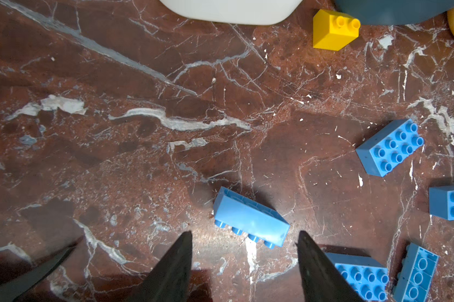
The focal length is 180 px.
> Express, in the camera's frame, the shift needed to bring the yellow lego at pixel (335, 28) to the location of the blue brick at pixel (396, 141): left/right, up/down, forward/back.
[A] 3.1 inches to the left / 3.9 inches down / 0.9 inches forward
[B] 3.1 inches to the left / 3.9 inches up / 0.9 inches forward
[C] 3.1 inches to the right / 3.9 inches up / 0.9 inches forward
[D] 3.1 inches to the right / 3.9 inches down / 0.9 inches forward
D
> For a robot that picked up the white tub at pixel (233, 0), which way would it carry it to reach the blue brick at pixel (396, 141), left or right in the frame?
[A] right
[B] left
A
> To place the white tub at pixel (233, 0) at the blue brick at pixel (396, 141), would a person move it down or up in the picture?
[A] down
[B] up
A
